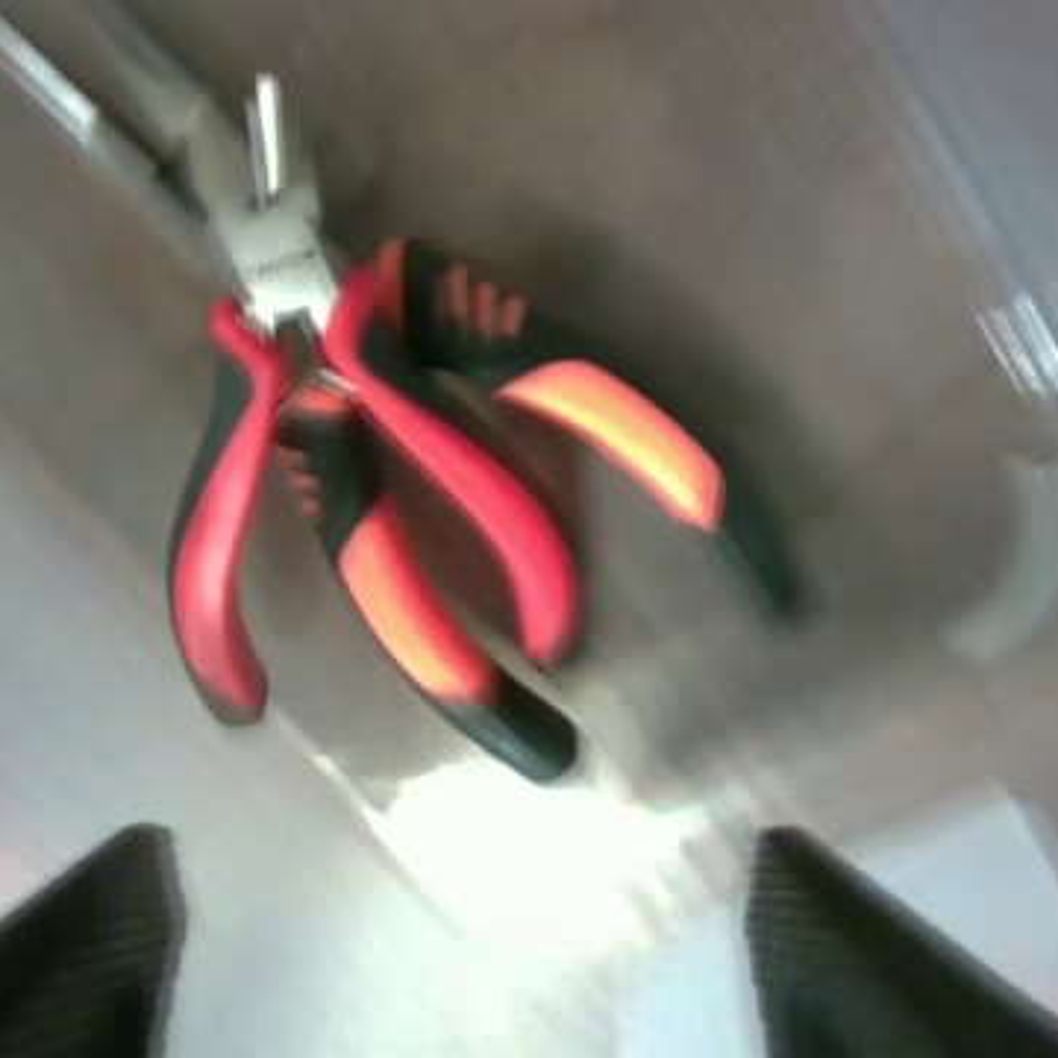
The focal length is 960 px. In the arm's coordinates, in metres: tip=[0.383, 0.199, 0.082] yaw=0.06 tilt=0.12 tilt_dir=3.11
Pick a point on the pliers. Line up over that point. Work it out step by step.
Pliers: at (404, 318)
Going straight down, the gripper lands at: (512, 565)
Error right in the picture ≈ -0.019 m
Error up in the picture ≈ 0.039 m
Picture right, in the arm's axes = (cos(yaw), sin(yaw)) = (cos(0.06), sin(0.06)) = (0.998, 0.060)
Picture up, in the arm's axes = (-sin(yaw), cos(yaw)) = (-0.060, 0.998)
Move = error right × picture right + error up × picture up = -0.019 × (0.998, 0.060) + 0.039 × (-0.060, 0.998) = (-0.021, 0.038) m
Goal = tip + move = (0.383, 0.199) + (-0.021, 0.038) = (0.362, 0.237) m
Distance to move = √((-0.021)² + 0.038²) = 0.043 m
Lined up before the move (within 0.02 m)? 0.043 ≥ 0.02, so no
